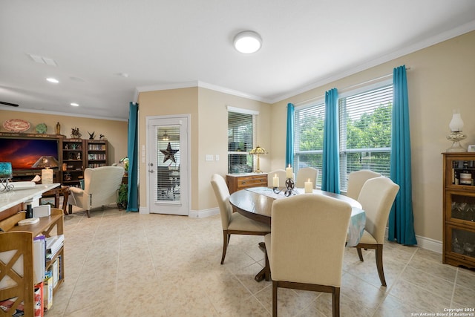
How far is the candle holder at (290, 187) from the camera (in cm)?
211.9
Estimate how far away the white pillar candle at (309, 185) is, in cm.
183.3
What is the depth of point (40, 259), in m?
1.182
